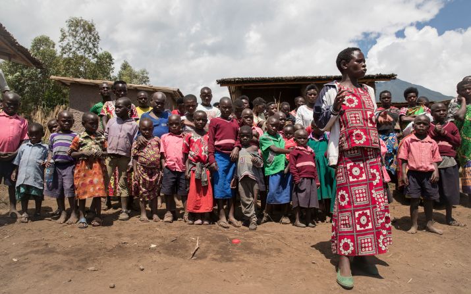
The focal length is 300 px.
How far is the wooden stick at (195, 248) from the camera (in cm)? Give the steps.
Edge pixels: (199, 237), (191, 259)
Real size ≈ 25.0 cm
Size in the image = √((199 - 191)² + (259 - 237)²) = 23 px
Distance = focal length × real size / size in the image = 300 × 25.0 / 23 = 326.1 cm
